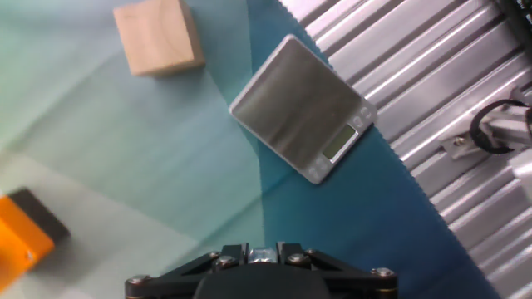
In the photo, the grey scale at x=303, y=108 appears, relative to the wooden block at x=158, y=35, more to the right.
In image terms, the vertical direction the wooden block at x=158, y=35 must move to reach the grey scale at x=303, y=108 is down.
